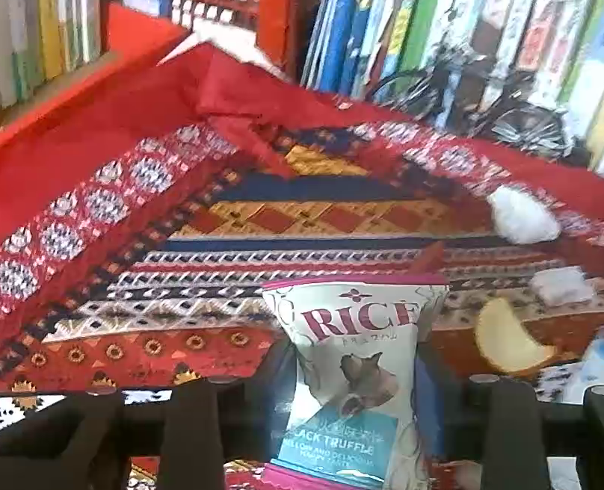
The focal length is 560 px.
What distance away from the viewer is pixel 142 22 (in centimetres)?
49.1

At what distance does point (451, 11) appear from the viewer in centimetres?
40.1

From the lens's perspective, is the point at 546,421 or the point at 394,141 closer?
the point at 546,421

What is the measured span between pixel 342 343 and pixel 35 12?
44.7cm

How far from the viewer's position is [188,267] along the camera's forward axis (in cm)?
33.9

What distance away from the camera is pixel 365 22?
1.383 feet

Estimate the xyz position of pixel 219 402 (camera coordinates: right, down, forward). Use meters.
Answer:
(-0.015, 0.028, 0.096)

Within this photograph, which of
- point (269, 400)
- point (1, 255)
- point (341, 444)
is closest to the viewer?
point (269, 400)

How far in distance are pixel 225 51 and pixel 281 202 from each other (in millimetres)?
143

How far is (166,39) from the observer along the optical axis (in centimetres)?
45.3

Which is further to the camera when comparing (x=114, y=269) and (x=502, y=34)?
(x=502, y=34)

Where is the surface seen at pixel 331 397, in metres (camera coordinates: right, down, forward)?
(0.007, 0.038, 0.135)

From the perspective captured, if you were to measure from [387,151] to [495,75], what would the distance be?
109 mm

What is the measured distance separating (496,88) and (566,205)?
0.363 ft

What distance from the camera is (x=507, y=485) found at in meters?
0.065

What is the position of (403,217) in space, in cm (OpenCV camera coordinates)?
(7.0, -1.9, 38.7)

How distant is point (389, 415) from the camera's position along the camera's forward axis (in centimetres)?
13.1

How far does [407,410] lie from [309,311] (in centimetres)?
3.6

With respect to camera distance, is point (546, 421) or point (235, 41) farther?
point (235, 41)

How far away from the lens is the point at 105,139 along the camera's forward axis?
0.376 metres

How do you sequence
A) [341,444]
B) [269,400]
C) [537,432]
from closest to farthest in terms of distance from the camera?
[537,432]
[269,400]
[341,444]

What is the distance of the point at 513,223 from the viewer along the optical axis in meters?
0.373

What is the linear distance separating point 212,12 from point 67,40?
0.477ft
